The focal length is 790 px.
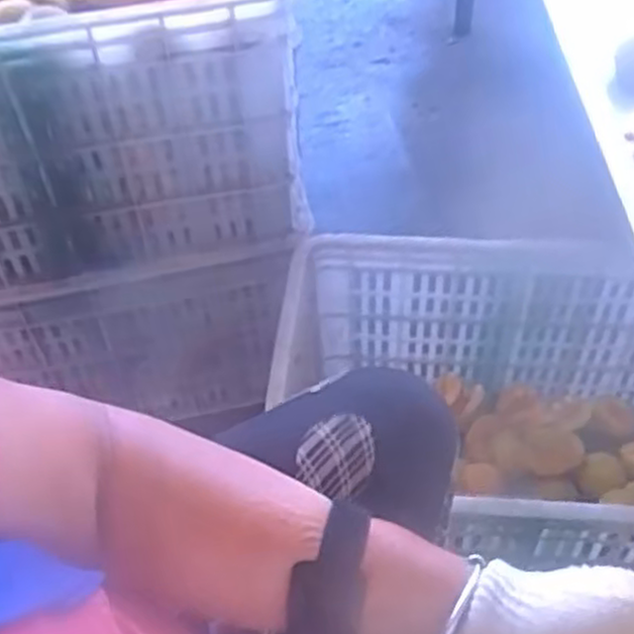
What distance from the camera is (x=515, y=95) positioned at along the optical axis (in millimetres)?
1568

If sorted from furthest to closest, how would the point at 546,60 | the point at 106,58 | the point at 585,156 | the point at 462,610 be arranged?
1. the point at 546,60
2. the point at 585,156
3. the point at 106,58
4. the point at 462,610

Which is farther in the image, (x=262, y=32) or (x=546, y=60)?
(x=546, y=60)

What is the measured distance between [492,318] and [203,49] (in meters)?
0.44

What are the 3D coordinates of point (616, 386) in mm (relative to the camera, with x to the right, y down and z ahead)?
(391, 96, 1020)

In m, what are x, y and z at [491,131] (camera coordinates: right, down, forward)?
(0.318, -0.319, 1.518)

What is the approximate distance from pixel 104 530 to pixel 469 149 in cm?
126.1

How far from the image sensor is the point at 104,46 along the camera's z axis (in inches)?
28.35

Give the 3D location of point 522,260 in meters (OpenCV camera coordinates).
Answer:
(0.231, -0.055, 0.907)

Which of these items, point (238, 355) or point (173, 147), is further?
point (238, 355)

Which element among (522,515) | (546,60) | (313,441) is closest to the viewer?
(313,441)

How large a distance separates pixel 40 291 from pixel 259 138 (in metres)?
0.29

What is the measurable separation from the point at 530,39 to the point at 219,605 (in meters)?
1.51

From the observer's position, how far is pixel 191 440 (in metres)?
0.39

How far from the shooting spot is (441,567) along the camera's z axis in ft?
1.20

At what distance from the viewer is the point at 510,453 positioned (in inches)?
38.77

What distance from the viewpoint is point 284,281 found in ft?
3.07

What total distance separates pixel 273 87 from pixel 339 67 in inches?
34.71

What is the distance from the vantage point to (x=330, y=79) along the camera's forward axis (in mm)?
1586

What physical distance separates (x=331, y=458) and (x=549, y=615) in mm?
206

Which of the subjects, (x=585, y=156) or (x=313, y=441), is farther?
(x=585, y=156)

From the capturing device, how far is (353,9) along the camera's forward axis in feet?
5.82

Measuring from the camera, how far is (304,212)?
94.0 centimetres
